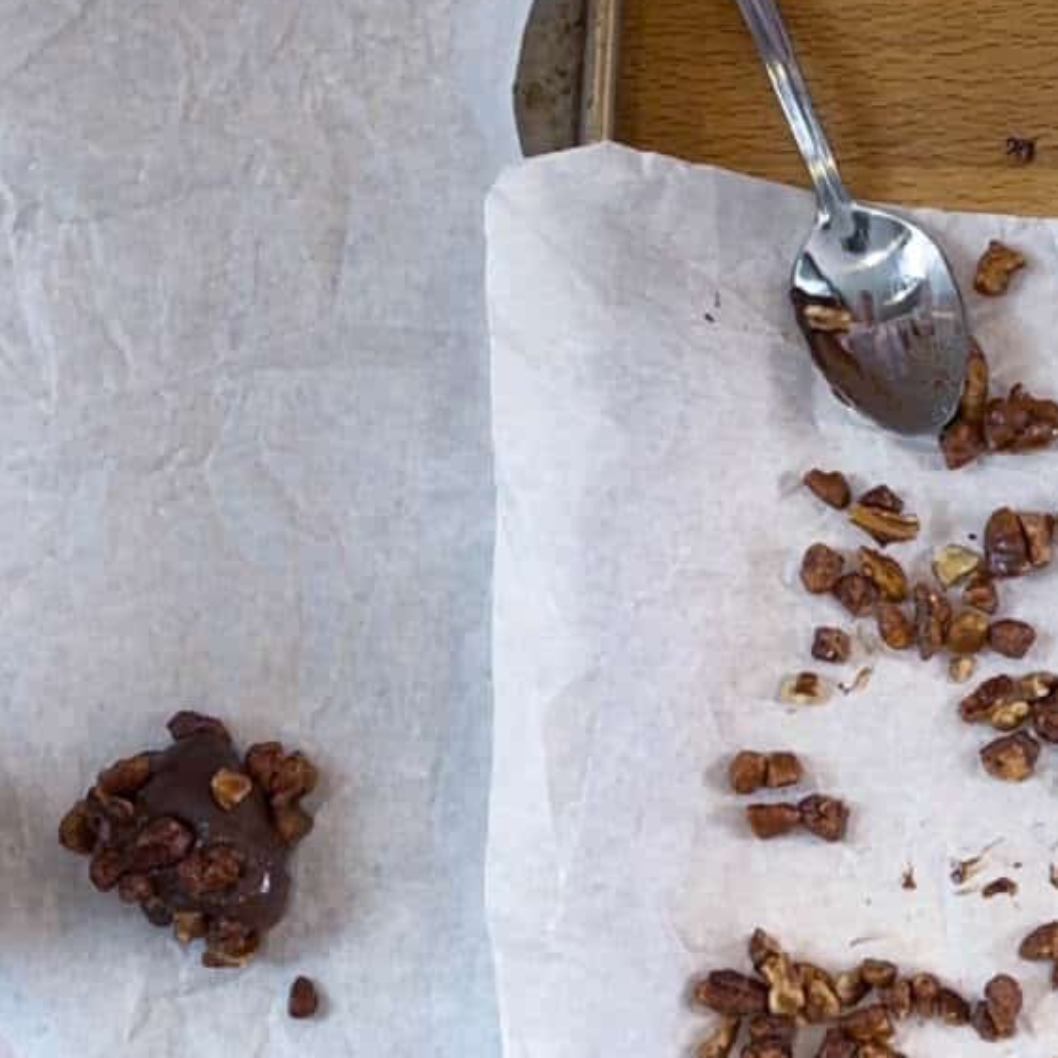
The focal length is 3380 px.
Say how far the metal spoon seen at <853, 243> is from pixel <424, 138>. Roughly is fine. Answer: distance from the metal spoon seen at <853, 243> to pixel <424, 138> is roughly 4 in
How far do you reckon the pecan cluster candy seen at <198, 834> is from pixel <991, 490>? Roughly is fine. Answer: Straight-line distance, the pecan cluster candy seen at <198, 834> to pixel <991, 490>: 8 in.
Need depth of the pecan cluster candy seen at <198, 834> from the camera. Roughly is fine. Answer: Relative to the camera, the pecan cluster candy seen at <198, 834> sits at a depth of 31 in.
